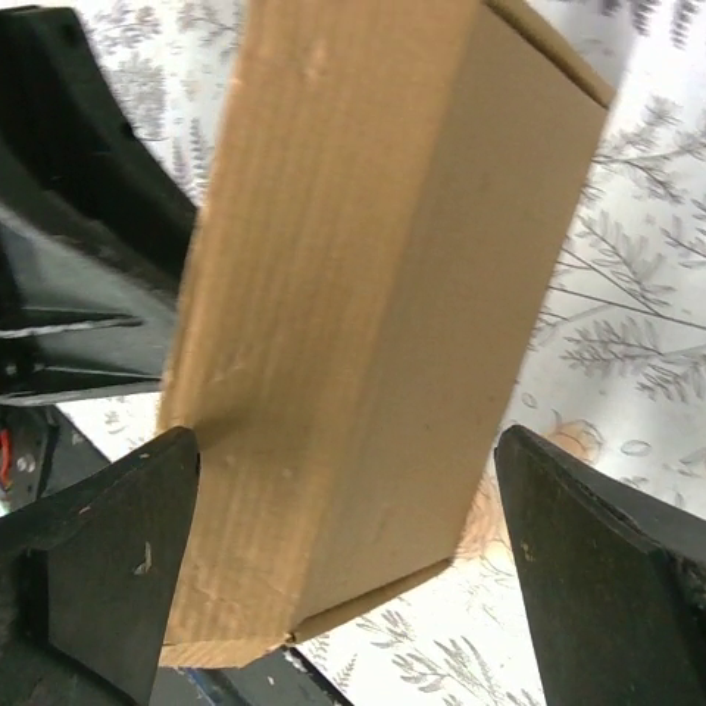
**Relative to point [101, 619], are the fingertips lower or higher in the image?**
higher

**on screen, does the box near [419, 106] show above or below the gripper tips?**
above

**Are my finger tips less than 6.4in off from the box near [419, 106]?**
yes

